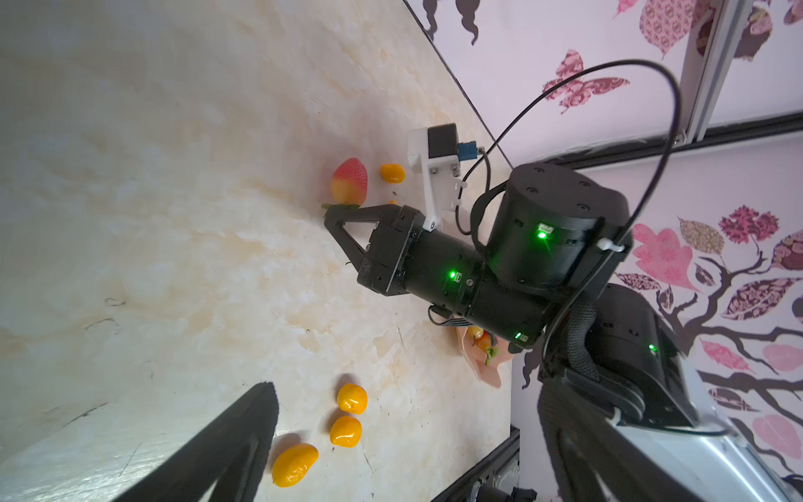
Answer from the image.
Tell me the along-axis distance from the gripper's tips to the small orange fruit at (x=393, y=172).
30.6cm
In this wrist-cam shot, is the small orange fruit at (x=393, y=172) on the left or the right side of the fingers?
left
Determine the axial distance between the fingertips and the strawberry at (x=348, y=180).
21.3cm
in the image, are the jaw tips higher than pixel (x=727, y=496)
yes
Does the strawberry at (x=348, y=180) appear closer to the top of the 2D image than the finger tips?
yes
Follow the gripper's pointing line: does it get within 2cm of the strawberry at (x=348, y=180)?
no
